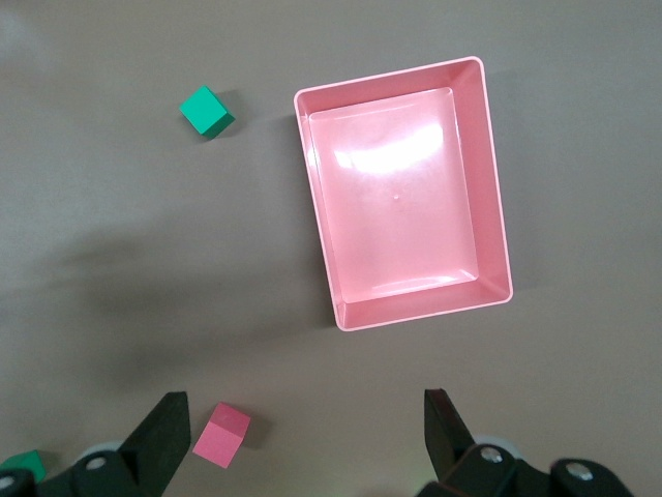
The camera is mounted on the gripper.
**Question:** Checking: how far is pixel (234, 216) from the pink tray seen at (494, 207) in mm?
**Answer:** Approximately 379 millimetres.

**Question:** Which is nearer in depth, the pink tray seen at (494, 207) or pixel (557, 261)?
**Answer:** The pink tray seen at (494, 207).

**Question:** how far away is pixel (299, 421) from the camera in this shot
I need it in mm.
**Answer:** Approximately 671 millimetres.

**Question:** Is pixel (542, 173) out past 1000 millimetres from the camera? Answer yes or no.
**Answer:** No.

**Question:** What's the camera depth reading for pixel (234, 216) in mm?
**Answer:** Approximately 622 millimetres.

